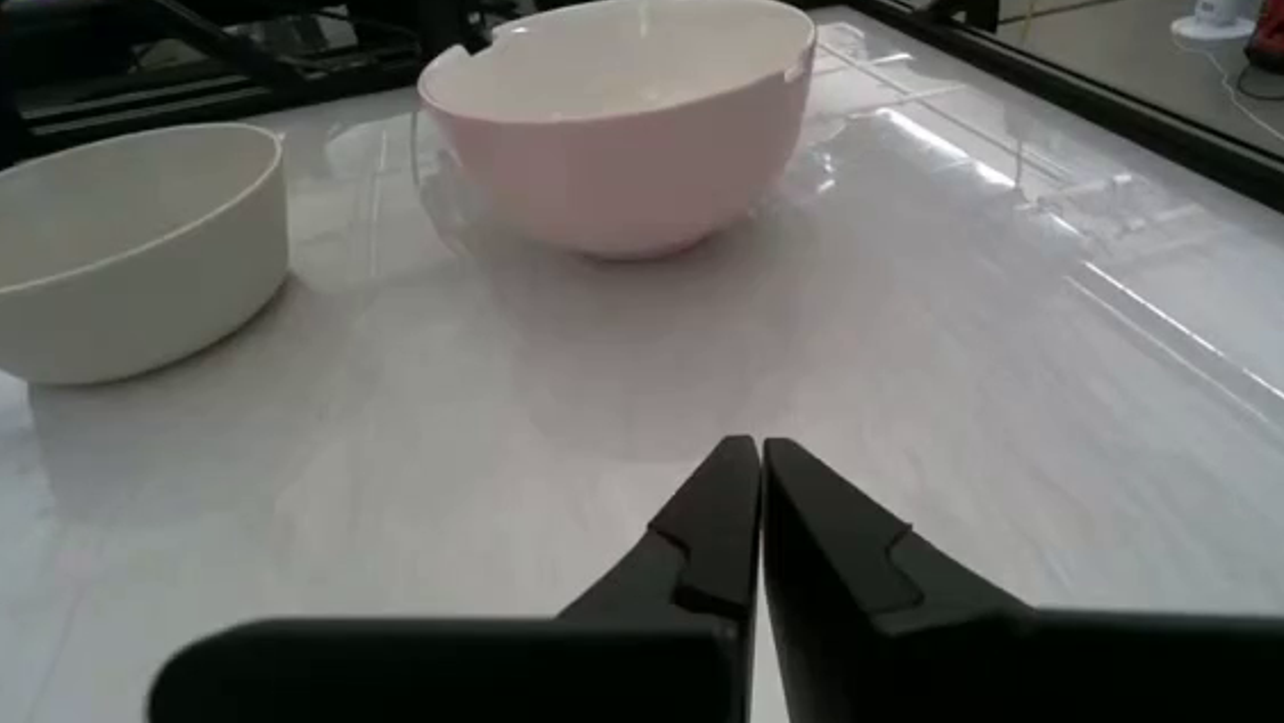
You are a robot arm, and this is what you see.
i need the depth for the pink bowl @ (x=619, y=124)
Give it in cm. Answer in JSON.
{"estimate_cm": 28.8}
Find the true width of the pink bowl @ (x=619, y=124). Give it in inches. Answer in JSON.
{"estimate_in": 6.4}
